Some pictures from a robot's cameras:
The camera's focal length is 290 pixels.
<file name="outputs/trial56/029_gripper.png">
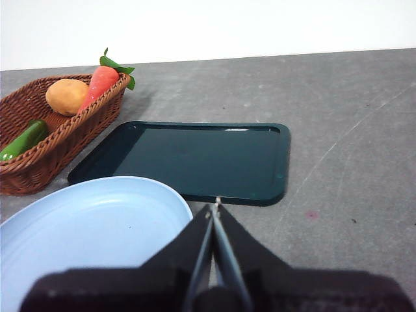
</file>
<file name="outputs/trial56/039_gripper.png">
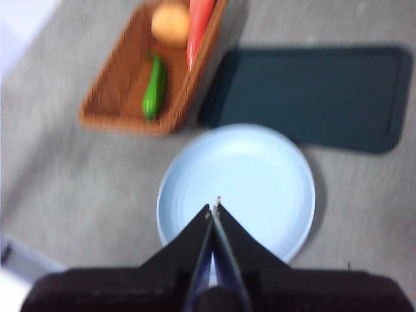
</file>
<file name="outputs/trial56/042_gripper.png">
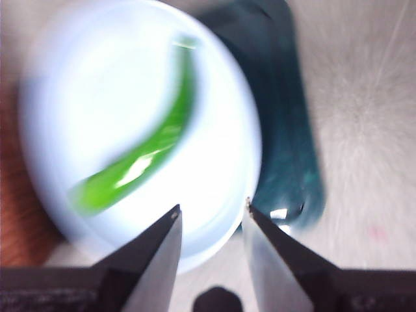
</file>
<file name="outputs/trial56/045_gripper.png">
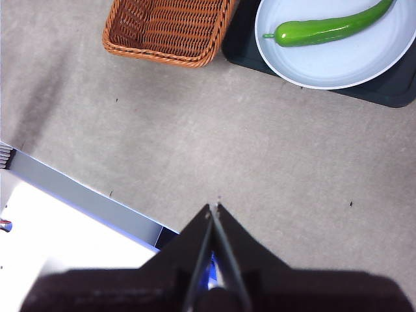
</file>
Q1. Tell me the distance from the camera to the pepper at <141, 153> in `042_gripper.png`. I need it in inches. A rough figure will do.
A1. The pepper at <141, 153> in `042_gripper.png` sits about 8 inches away.

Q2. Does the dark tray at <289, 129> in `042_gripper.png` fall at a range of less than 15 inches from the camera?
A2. yes

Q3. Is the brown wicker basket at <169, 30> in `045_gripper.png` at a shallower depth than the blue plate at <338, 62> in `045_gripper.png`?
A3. no

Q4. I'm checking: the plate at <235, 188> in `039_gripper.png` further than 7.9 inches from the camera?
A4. yes

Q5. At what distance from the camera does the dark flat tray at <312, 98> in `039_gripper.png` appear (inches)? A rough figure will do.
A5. Somewhere near 16 inches.

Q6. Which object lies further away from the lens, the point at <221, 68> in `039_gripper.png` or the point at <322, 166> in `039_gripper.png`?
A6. That would be the point at <221, 68> in `039_gripper.png`.

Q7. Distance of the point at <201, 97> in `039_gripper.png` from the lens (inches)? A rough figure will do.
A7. 19 inches or so.

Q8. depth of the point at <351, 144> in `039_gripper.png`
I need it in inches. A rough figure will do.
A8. That's 14 inches.

